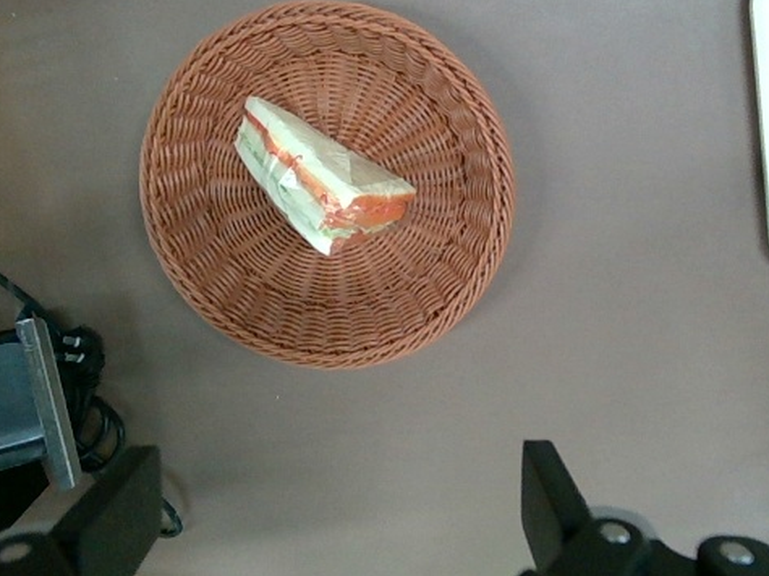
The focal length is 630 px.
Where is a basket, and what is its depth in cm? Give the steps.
Pixel: (361, 73)
Edge pixels: (141, 184), (514, 184)
Size in the image = 514 - 141 = 373 px
True size ≈ 28.9 cm
Depth = focal length · true size / size in the image = 630 · 28.9 / 373 = 48.8 cm
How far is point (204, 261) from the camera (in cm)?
52.2
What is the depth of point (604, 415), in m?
0.587
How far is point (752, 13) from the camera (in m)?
0.508
